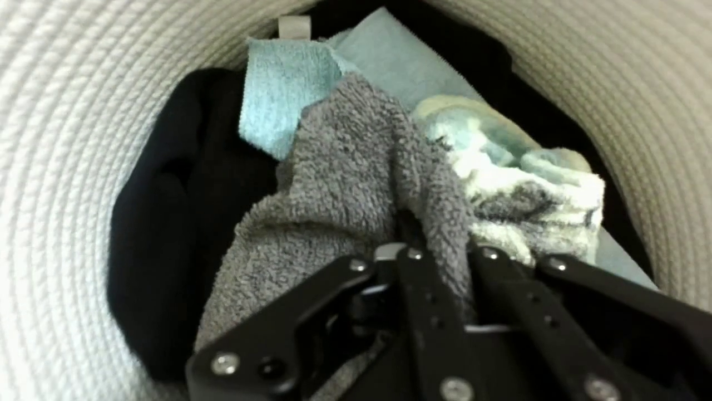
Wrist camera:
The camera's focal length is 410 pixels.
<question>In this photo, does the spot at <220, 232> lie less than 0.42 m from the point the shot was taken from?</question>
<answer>yes</answer>
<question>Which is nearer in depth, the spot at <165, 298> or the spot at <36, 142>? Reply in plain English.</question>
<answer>Pretty sure it's the spot at <36, 142>.</answer>
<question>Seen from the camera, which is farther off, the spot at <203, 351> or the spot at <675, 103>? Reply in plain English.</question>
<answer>The spot at <675, 103>, it's more distant.</answer>
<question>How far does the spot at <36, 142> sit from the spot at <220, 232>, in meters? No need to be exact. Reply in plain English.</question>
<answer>About 0.10 m apart.</answer>
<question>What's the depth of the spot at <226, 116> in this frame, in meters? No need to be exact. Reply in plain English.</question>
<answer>Somewhere near 0.26 m.</answer>
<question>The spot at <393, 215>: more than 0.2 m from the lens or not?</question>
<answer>no</answer>
